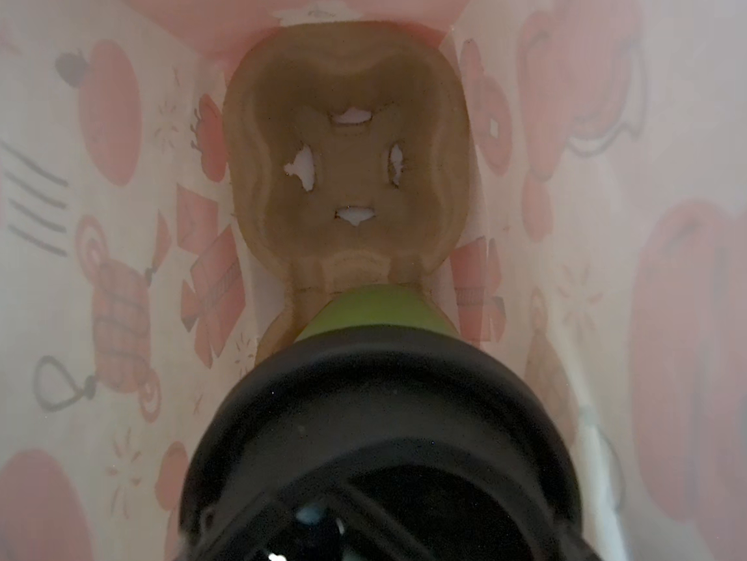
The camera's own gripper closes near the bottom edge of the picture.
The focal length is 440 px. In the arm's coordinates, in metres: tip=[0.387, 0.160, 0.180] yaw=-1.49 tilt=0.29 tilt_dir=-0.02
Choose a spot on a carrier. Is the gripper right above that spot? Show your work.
Carrier: at (349, 163)
Going straight down, the gripper lands at: (379, 534)
Error right in the image ≈ -0.010 m
Error up in the image ≈ 0.083 m
Image right, in the arm's axes = (cos(yaw), sin(yaw)) = (cos(-1.49), sin(-1.49)) = (0.081, -0.997)
Image up, in the arm's axes = (-sin(yaw), cos(yaw)) = (0.997, 0.081)
Move = error right × image right + error up × image up = -0.010 × (0.081, -0.997) + 0.083 × (0.997, 0.081) = (0.082, 0.017) m
Target = tip + move = (0.387, 0.160) + (0.082, 0.017) = (0.469, 0.177) m
Length of the move = √(0.082² + 0.017²) = 0.084 m
Lined up (within 0.02 m)? 0.084 ≥ 0.02, so no
